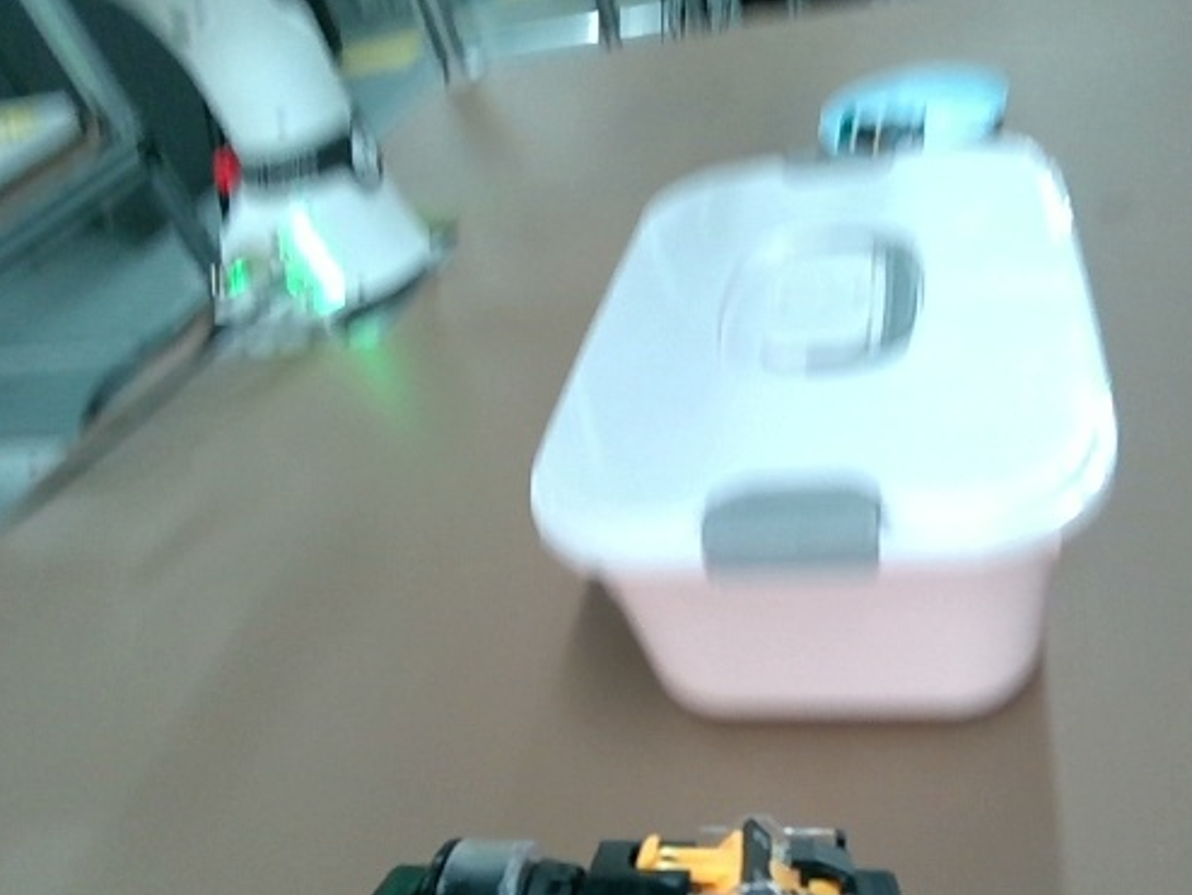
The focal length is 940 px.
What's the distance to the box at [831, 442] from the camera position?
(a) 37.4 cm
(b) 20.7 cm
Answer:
a
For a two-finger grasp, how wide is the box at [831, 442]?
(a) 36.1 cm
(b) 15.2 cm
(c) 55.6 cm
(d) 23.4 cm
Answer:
d
